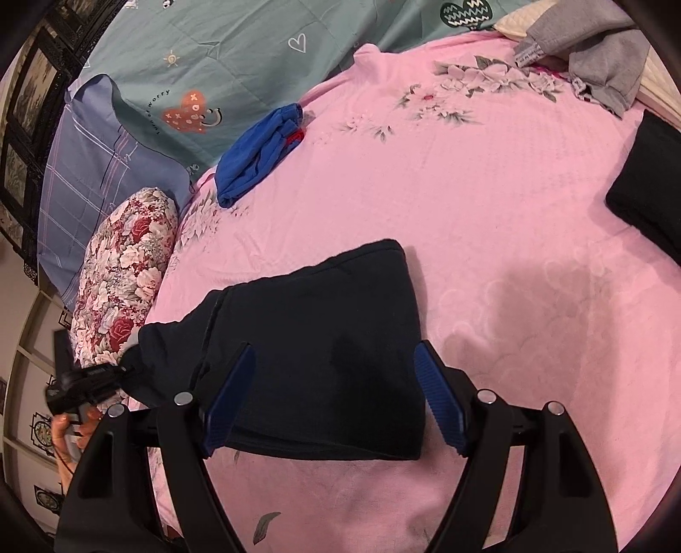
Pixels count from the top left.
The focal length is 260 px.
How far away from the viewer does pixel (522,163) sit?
approx. 18.1 centimeters

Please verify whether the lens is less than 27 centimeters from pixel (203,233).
no

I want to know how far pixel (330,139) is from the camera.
approx. 38.8 centimeters

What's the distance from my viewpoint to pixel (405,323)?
approx. 15.4 centimeters

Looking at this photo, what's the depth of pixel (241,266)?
approx. 35.1 centimeters

